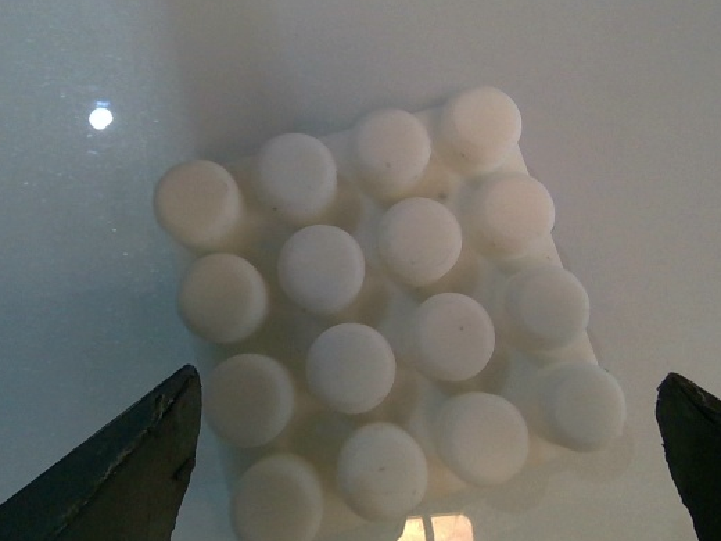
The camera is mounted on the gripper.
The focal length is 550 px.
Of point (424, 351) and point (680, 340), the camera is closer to point (424, 351).
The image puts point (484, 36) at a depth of 0.210 m.
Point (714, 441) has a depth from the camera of 0.082 m.
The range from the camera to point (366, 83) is 0.207 m.
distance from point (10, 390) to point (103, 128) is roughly 0.095 m
